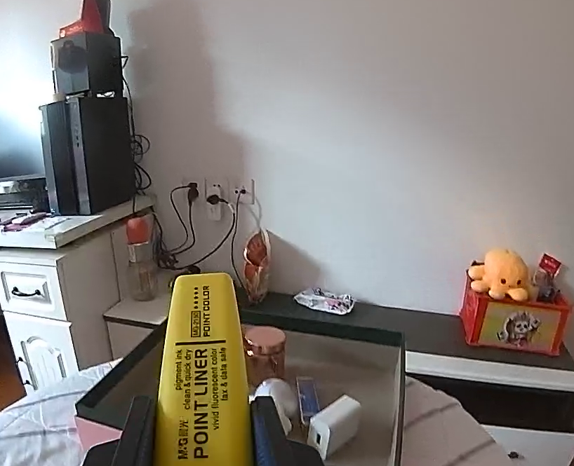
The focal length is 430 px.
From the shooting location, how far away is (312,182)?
1.386m

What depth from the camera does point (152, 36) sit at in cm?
137.0

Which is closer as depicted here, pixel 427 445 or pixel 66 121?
pixel 427 445

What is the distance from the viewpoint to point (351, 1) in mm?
1221

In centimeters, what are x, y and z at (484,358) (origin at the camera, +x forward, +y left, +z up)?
(109.8, -57.2, -32.3)

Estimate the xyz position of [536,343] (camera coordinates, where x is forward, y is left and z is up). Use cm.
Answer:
(111.4, -76.4, -28.5)

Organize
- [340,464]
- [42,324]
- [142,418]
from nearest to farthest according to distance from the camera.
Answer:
[142,418] < [340,464] < [42,324]

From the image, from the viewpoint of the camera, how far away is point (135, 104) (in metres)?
1.444

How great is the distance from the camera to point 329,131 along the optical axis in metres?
1.335

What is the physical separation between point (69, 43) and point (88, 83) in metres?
0.152

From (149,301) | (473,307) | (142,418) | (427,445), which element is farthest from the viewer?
(149,301)

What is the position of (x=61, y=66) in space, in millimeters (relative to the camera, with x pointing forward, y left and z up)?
(1143, 660, 548)

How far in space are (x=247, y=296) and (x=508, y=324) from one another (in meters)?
0.845

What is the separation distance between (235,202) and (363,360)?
3.386ft

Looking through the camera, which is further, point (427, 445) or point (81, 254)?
point (81, 254)

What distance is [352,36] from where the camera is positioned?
49.11 inches

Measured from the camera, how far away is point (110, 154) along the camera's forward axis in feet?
4.204

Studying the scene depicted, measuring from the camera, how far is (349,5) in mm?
1224

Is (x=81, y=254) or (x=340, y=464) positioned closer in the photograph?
(x=340, y=464)

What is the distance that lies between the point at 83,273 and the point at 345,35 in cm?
106.9

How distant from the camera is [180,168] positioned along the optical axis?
147.0cm

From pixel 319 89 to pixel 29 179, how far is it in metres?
1.127

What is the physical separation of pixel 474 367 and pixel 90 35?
1463 mm
